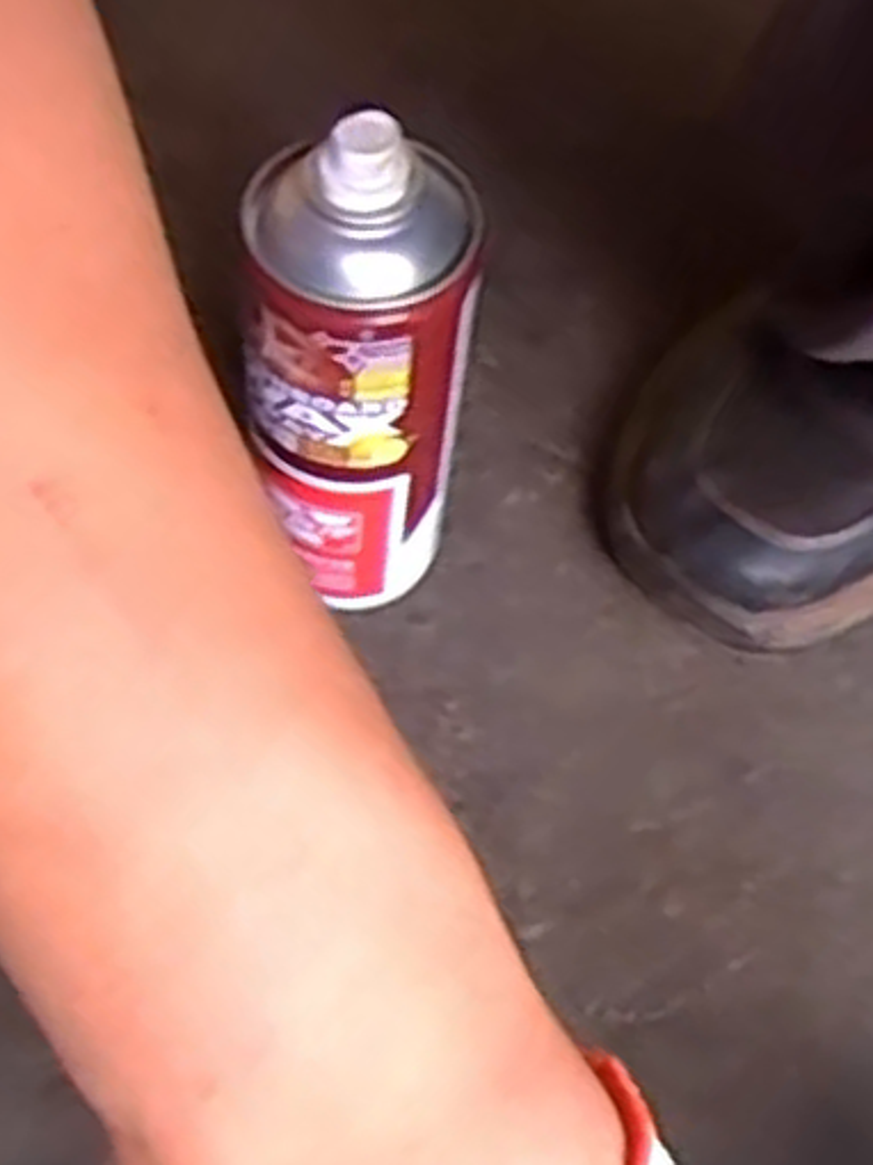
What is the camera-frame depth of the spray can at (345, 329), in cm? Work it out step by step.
Edges: (361, 108), (361, 611)
Physical size across the line of sight ~ 14.8 cm
Size in pixels = 611 - 108 = 503 px
Focal length ~ 1460 px
Depth = focal length * physical size / size in pixels = 1460 * 14.8 / 503 = 43.0 cm
